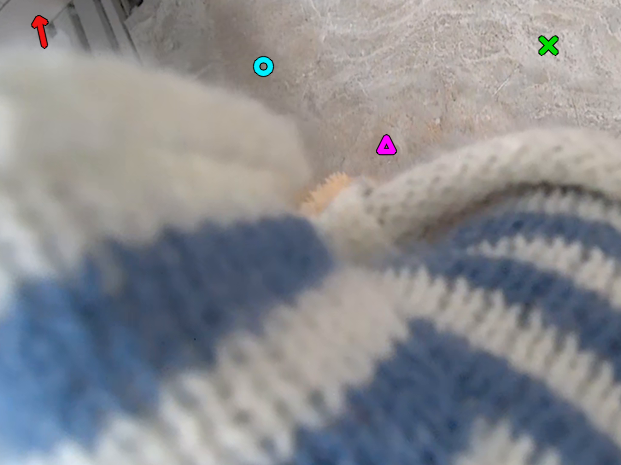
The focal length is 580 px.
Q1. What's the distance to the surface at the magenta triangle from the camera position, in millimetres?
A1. 412 mm

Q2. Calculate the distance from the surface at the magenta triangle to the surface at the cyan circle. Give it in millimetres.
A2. 144 mm

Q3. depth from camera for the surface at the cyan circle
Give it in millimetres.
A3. 502 mm

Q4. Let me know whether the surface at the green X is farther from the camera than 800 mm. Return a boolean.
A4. False

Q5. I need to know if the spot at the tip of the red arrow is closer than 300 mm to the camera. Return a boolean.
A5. False

